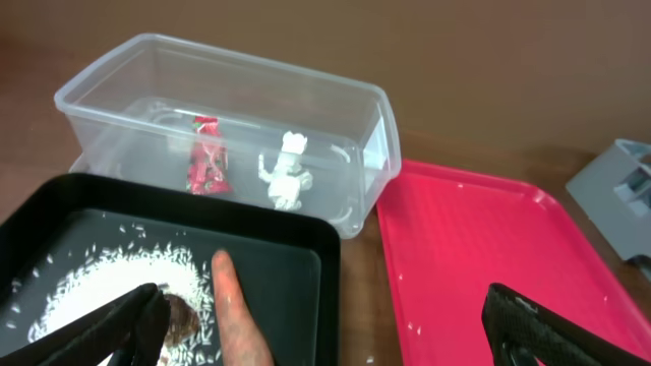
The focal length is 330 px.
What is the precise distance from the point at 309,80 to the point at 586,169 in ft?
1.578

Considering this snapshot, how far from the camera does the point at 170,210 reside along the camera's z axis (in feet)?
1.064

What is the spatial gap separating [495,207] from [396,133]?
22.6 cm

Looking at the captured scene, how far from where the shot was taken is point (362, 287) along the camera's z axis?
1.093ft

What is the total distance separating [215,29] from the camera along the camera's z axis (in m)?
0.499

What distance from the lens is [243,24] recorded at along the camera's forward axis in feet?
1.612

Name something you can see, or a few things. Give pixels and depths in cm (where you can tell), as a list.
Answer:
- black tub (306, 239): 34.5 cm
- clear tub (366, 133)
- rice crumbs (103, 280): 27.5 cm
- red wrapper (205, 168): 31.3 cm

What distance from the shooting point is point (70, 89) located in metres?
0.288

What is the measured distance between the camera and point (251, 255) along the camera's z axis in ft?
1.074

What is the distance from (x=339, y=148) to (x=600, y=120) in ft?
1.514

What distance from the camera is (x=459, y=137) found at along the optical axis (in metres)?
0.597

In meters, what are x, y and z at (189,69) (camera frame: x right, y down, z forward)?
(-0.179, -0.151, 0.431)

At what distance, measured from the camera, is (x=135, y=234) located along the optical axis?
0.314m

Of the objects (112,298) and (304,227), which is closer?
(112,298)

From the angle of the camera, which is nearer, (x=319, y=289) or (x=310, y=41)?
(x=319, y=289)

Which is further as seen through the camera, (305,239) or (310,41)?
(310,41)

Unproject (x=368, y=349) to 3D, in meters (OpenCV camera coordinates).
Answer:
(0.037, 0.145, 0.289)

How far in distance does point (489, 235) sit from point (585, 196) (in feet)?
0.789
